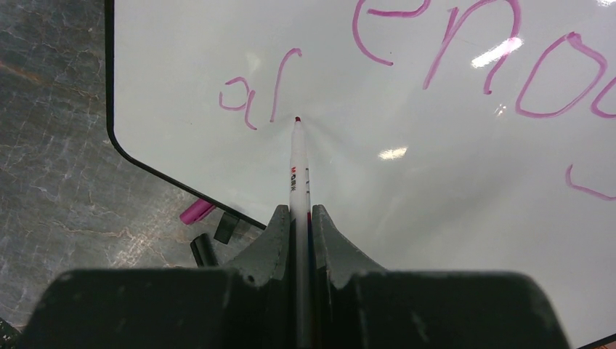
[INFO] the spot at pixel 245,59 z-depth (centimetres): 18.6
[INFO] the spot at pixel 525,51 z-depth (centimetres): 14.8
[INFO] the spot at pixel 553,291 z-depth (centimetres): 22.4
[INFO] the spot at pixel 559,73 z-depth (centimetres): 15.0
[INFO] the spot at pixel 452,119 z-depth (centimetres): 17.5
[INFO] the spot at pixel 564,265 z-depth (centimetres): 20.9
